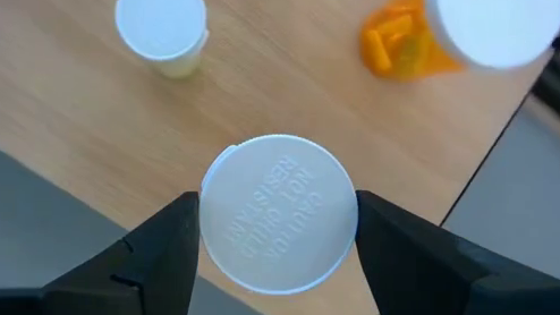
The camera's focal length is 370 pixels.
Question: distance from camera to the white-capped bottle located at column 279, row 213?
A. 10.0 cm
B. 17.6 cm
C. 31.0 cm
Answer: A. 10.0 cm

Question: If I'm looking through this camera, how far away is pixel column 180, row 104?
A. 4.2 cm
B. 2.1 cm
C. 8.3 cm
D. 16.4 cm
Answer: D. 16.4 cm

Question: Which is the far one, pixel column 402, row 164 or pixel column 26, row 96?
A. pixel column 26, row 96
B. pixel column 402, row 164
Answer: B. pixel column 402, row 164

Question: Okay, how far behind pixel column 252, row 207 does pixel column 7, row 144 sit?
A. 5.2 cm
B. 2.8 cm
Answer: A. 5.2 cm

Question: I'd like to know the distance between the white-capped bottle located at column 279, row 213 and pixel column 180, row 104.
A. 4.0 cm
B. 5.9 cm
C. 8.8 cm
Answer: C. 8.8 cm

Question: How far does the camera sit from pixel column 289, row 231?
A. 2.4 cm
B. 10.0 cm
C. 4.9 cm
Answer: B. 10.0 cm

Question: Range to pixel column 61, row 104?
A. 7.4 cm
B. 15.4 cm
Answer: B. 15.4 cm

